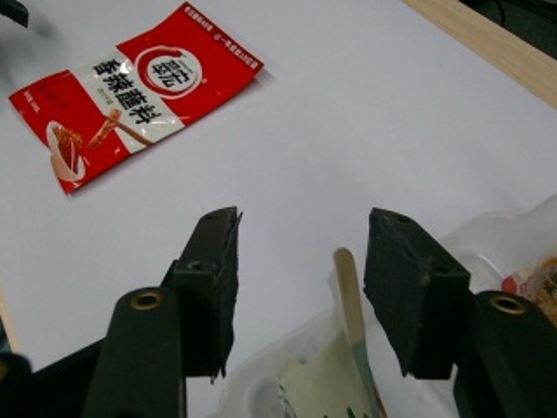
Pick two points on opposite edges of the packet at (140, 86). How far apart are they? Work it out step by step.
Actual size ≈ 21.9 cm
Edges: (44, 142), (228, 36)
Size in pixels = √((228 - 44)² + (142 - 36)²) = 212 px
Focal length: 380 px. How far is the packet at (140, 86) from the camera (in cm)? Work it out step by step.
Distance = focal length · actual size / size in pixels = 380 · 21.9 / 212 = 39.3 cm
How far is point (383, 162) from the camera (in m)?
0.340
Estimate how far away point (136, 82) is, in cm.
39.9
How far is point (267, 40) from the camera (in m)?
0.428
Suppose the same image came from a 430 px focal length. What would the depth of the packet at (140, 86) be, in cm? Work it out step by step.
Distance = focal length · actual size / size in pixels = 430 · 21.9 / 212 = 44.4 cm
